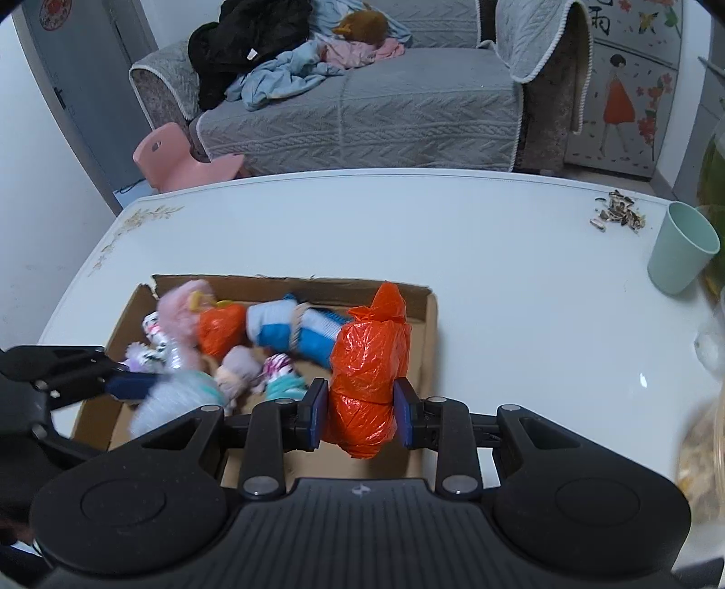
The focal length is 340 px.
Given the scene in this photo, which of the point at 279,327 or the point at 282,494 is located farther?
the point at 279,327

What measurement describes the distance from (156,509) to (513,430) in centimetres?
8.2

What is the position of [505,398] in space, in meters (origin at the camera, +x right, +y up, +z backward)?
(0.090, -0.055, -0.199)

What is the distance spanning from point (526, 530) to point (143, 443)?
3.27 inches

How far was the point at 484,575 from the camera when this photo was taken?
1.36 inches

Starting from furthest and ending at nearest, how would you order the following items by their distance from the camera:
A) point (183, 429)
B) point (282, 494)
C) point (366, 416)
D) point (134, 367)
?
point (134, 367) > point (366, 416) > point (183, 429) > point (282, 494)

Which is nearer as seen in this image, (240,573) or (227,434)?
(240,573)

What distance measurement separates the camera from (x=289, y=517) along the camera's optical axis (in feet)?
0.157

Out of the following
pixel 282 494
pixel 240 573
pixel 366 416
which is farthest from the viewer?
pixel 366 416

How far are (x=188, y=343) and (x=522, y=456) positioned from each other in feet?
0.774

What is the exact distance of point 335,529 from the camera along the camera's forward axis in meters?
0.046

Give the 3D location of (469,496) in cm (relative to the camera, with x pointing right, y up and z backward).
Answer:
(2.0, -3.4, -5.5)

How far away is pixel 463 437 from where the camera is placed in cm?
7.5

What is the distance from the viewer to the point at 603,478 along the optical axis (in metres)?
0.050

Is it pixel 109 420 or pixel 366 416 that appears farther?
pixel 109 420

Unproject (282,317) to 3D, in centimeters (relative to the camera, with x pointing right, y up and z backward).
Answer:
(-5.7, -0.2, -22.5)

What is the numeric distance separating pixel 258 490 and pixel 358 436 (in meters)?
0.070

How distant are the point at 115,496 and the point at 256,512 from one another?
0.093 ft

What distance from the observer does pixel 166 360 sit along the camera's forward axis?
219 mm

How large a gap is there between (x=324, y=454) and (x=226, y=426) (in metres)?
0.145

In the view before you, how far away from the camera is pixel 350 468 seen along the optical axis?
0.203 metres

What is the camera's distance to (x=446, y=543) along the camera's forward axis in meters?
0.042

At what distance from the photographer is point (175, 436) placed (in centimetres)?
7.4
